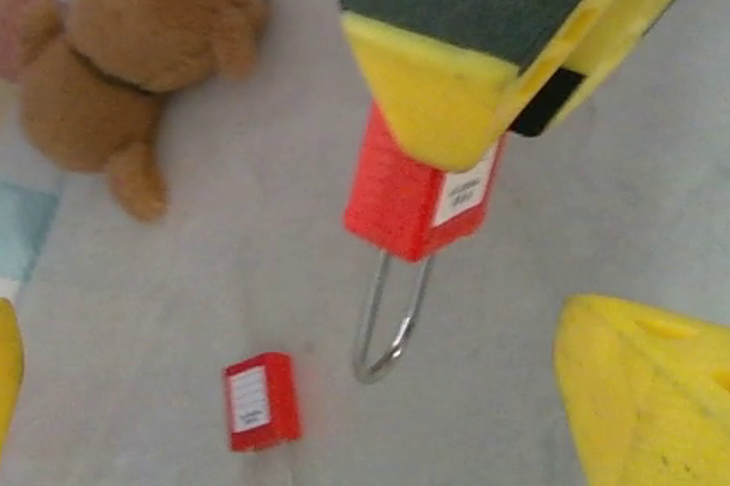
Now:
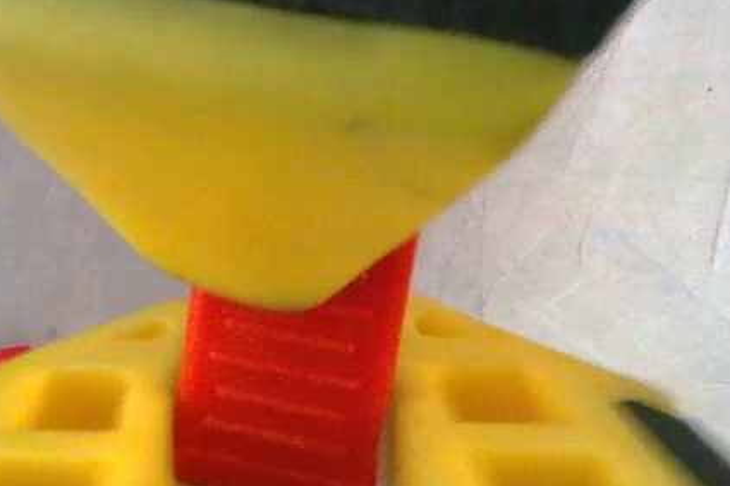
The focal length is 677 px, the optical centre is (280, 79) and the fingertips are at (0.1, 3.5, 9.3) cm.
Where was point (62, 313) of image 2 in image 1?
[317, 331]
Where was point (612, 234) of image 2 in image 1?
out of view
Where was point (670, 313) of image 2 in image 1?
out of view
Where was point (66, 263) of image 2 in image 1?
[321, 289]
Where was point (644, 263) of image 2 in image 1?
out of view
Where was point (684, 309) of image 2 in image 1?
out of view
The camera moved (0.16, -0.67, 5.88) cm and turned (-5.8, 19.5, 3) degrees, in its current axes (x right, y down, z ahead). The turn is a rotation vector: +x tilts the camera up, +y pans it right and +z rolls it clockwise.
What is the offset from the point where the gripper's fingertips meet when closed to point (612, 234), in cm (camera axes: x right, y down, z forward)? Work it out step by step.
Same point in image 1: out of view, so can't triangulate
Depth by eye ≈ 22.7 cm
Right of the camera = (x − centre x) × depth / focal length = (612 − 280) × 22.7 / 677 = 11.1 cm
Down from the camera = (y − centre y) × depth / focal length = (234 − 79) × 22.7 / 677 = 5.2 cm
Offset = (right, down, depth) − fingertips = (11.1, 5.2, 22.7) − (0.1, 3.5, 9.3) = (11.0, 1.7, 13.4) cm
Between the fingers? no
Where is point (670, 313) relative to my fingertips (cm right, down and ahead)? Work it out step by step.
Same point in image 1: out of view, so can't triangulate
Depth by eye ≈ 21.4 cm
Right of the camera ≈ 12.5 cm
Down from the camera ≈ 7.5 cm
Offset = (right, down, depth) − fingertips = (12.5, 7.5, 21.4) − (0.1, 3.5, 9.3) = (12.4, 4.0, 12.1) cm
Between the fingers? no
